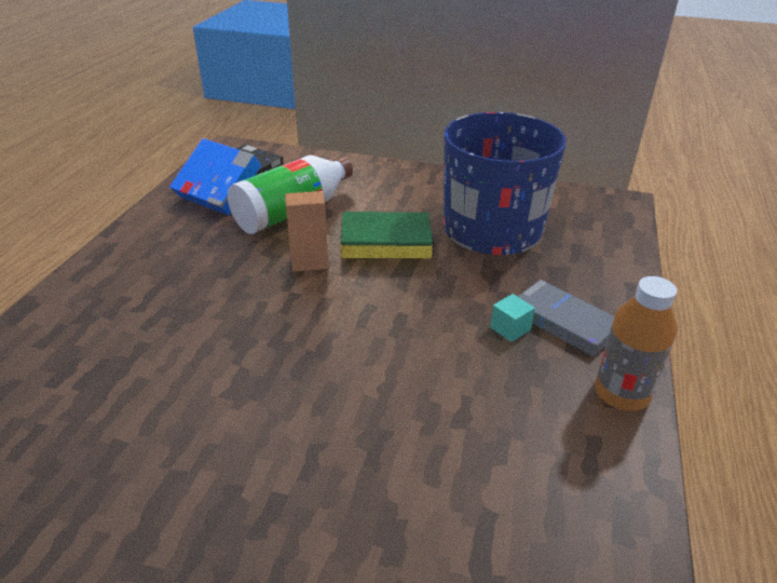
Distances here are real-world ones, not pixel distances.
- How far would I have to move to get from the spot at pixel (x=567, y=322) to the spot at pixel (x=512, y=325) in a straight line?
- 6.1 cm
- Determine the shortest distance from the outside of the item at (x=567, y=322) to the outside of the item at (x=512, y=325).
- 0.7 cm
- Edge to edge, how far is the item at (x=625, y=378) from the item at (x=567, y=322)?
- 2.2 cm
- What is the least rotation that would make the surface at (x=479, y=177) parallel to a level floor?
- 87°
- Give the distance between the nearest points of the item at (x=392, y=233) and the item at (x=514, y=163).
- 2.0 cm
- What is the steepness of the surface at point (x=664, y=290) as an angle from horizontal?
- 0°
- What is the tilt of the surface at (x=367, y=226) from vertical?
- 90°
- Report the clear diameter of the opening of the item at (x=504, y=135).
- 13.8 cm
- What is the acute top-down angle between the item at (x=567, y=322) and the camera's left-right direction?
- 44°
